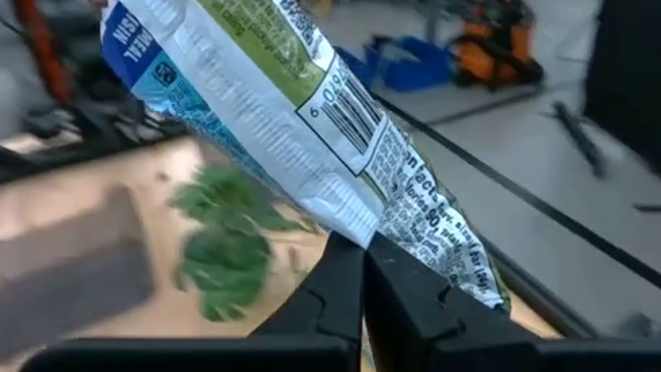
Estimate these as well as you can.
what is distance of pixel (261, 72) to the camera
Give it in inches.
3.4 in.

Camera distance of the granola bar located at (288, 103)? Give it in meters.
0.090 m.

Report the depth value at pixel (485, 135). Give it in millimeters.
2348 mm.

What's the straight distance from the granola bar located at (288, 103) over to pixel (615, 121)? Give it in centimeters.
259.9 cm.

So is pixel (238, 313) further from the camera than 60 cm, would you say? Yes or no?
No.

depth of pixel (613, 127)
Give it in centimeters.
225.2 cm.

